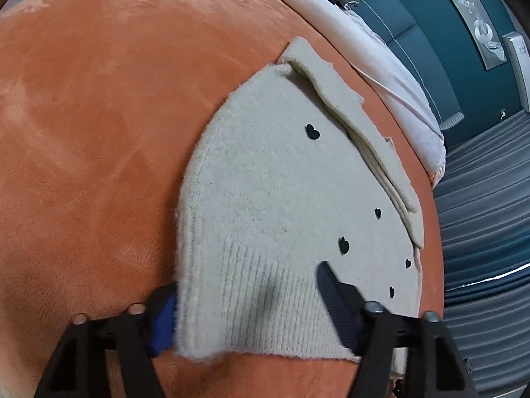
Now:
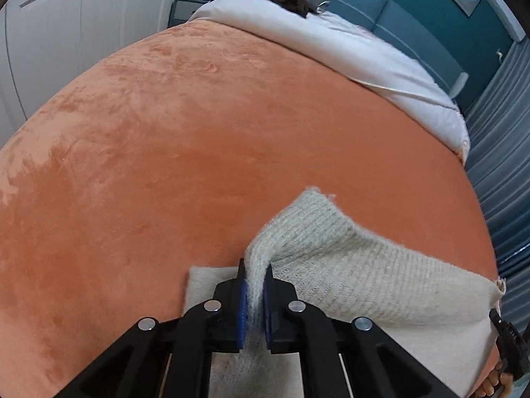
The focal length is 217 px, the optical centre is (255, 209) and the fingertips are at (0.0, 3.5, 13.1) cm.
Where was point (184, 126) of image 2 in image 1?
[209, 13]
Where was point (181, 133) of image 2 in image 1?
[205, 15]
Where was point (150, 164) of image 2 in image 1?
[175, 17]
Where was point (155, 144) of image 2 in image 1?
[182, 11]
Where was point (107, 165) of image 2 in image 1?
[138, 7]
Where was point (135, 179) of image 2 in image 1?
[160, 19]
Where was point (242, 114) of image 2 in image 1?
[255, 29]
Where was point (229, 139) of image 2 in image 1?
[242, 33]
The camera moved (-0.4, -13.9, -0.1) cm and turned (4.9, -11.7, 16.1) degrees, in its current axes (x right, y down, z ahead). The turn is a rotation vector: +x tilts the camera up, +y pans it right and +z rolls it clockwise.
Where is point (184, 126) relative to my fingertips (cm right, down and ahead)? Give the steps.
Same point in image 1: (209, 13)
Lens distortion: too large to triangulate
Depth by eye ~ 26.0 cm
Right of the camera ~ -9.3 cm
Down from the camera ~ -10.8 cm
Offset = (right, down, depth) - fingertips = (-9.3, -10.8, 26.0) - (0.0, 3.5, 13.1) = (-9.3, -14.3, 12.9) cm
Between the fingers? no
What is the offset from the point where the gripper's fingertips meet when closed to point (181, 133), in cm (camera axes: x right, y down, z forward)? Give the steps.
Same point in image 1: (205, 15)
Lens distortion: too large to triangulate
Depth by eye ~ 25.2 cm
Right of the camera ~ -9.5 cm
Down from the camera ~ -9.6 cm
Offset = (right, down, depth) - fingertips = (-9.5, -9.6, 25.2) - (0.0, 3.5, 13.1) = (-9.5, -13.1, 12.1) cm
Between the fingers? no
